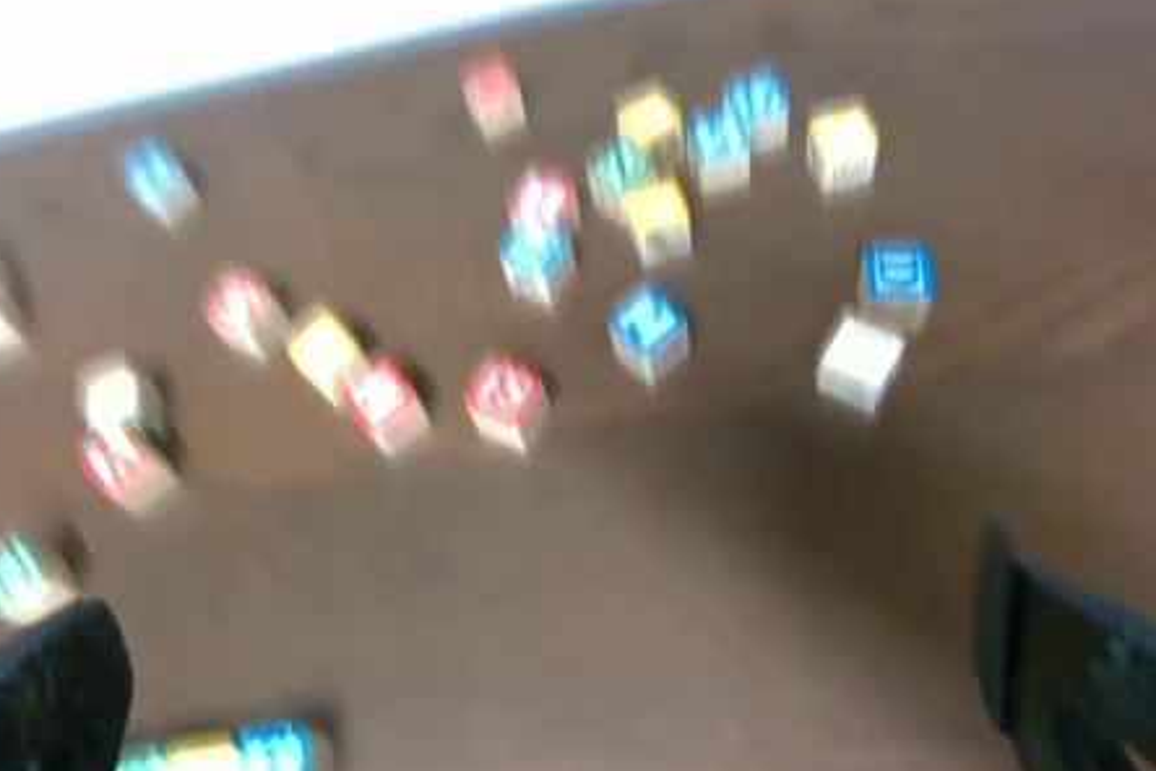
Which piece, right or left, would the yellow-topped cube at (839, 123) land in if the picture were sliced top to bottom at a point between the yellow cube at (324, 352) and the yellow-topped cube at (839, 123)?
right
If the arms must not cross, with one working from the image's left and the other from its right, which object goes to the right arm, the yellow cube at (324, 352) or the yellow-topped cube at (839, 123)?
the yellow-topped cube
